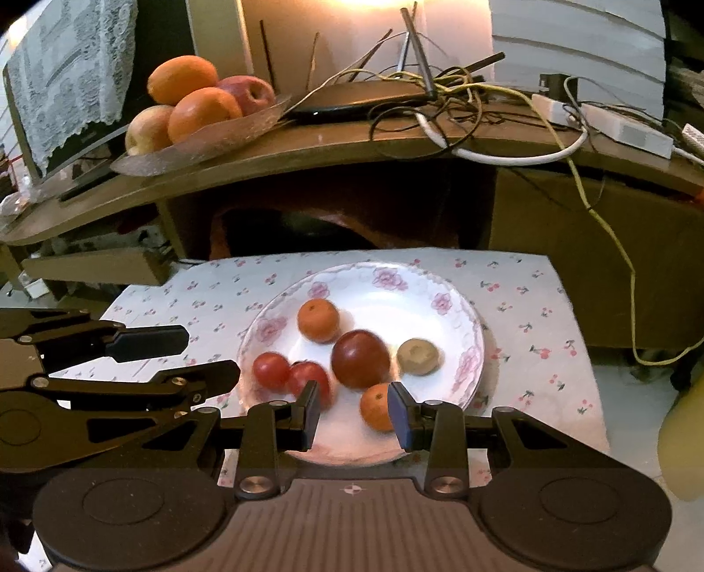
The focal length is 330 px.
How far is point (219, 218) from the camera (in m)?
0.417
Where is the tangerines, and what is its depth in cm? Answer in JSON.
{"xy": [318, 319], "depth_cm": 25.6}
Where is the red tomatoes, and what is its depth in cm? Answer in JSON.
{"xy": [271, 370], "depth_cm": 22.5}
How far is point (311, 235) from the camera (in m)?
0.463
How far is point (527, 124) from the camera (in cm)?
30.9
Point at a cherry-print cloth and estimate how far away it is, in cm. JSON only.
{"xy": [519, 308], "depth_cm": 26.8}
